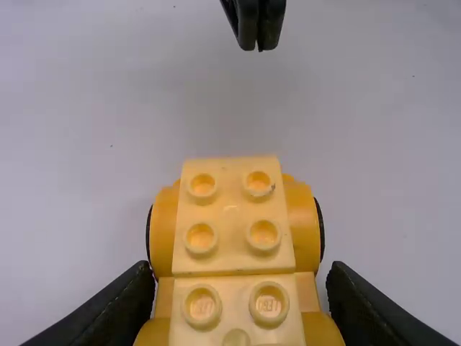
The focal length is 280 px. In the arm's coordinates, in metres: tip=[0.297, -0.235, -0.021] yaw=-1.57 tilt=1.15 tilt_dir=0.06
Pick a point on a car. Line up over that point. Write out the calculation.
Car: pixel (234, 217)
Where the gripper would land: (238, 277)
Offset right in the picture ≈ 0.002 m
Offset up in the picture ≈ 0.010 m
Picture right, in the arm's axes = (cos(yaw), sin(yaw)) = (cos(-1.57), sin(-1.57)) = (0.001, -1.000)
Picture up, in the arm's axes = (-sin(yaw), cos(yaw)) = (1.000, 0.001)
Move = offset right × picture right + offset up × picture up = 0.002 × (0.001, -1.000) + 0.010 × (1.000, 0.001) = (0.010, -0.002) m
Target = tip + move = (0.297, -0.235) + (0.010, -0.002) = (0.307, -0.237) m
Length of the move = √(0.010² + (-0.002)²) = 0.010 m
Already lined up (within 0.02 m)? 0.010 < 0.02, so yes
